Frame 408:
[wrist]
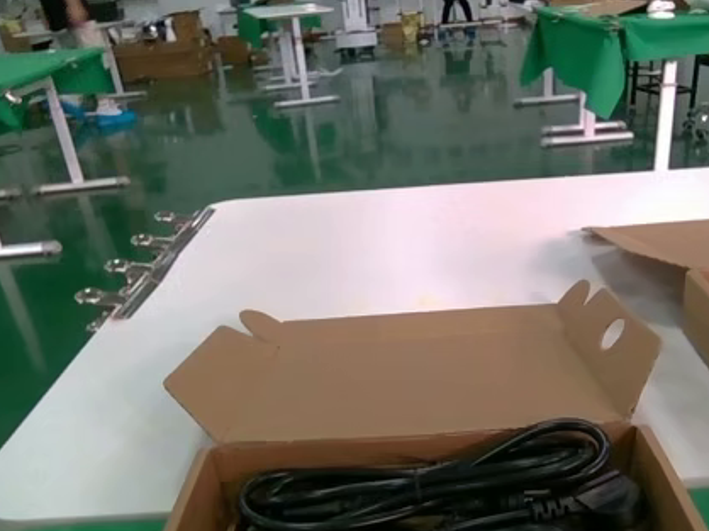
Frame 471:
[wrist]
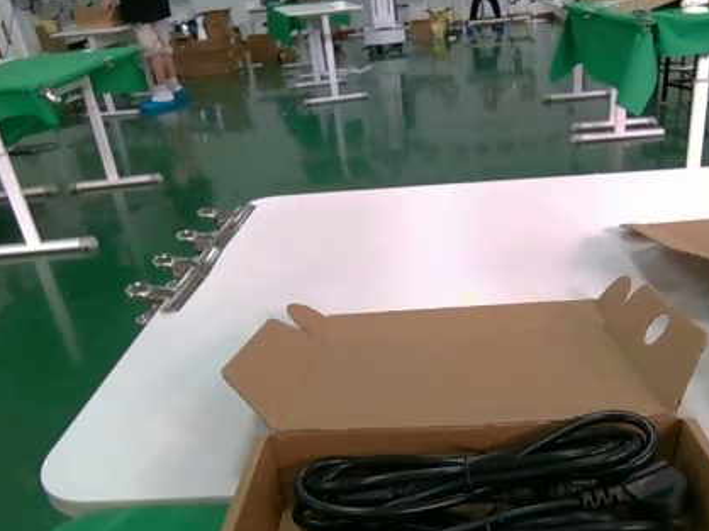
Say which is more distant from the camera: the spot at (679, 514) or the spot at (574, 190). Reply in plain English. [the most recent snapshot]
The spot at (574, 190) is further.
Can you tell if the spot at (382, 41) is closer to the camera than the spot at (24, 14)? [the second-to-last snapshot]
No
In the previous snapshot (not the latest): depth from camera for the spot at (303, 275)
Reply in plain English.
It's roughly 0.66 meters from the lens.
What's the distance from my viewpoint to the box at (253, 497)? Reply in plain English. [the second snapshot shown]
The depth is 0.34 meters.
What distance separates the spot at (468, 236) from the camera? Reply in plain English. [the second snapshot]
Looks like 0.71 meters.
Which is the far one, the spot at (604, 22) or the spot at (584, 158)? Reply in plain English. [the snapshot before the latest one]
I'd go with the spot at (584, 158).
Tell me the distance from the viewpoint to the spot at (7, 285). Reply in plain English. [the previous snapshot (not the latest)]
About 2.80 meters.
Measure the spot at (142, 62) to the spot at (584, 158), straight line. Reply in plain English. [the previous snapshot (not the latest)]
Estimated: 4.55 meters.
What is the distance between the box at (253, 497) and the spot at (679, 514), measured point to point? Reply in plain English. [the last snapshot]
Looks like 0.22 meters.
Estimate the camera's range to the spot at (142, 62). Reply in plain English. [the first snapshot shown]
Maybe 6.50 meters.
